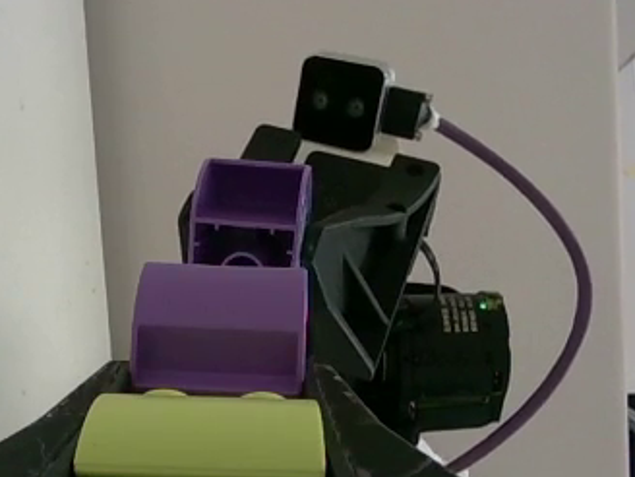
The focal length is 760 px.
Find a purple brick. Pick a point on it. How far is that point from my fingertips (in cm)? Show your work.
Where the fingertips would meet: pixel (230, 376), depth ≈ 14.9 cm
Purple brick: pixel (219, 330), depth ≈ 14.0 cm
Ahead = object depth - fingertip depth = 14.0 - 14.9 = -0.9 cm
Right of the fingertips ≈ -0.2 cm
Down from the fingertips ≈ -0.9 cm
Straight-line distance = √(ahead² + right² + down²) = √((-0.9)² + (-0.2)² + (-0.9)²) = 1.3 cm
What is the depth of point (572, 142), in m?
0.780
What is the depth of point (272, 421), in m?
0.104
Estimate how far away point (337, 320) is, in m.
0.265
